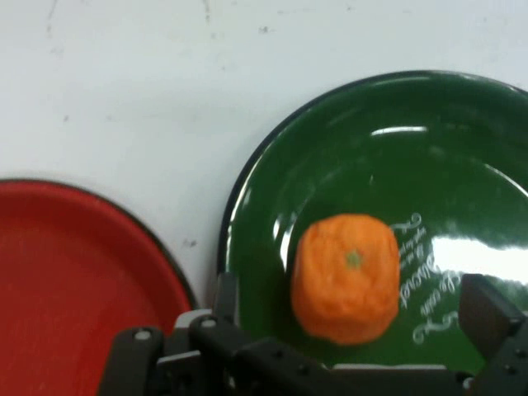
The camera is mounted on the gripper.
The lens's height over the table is 277mm.
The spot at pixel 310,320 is 32mm above the table.
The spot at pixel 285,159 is 18mm above the table.
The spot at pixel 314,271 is 45mm above the table.
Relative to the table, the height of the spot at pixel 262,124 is 0mm.
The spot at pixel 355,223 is 45mm above the table.
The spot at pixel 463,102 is 20mm above the table.
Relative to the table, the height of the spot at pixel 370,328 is 32mm.
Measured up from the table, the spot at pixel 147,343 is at 159mm.
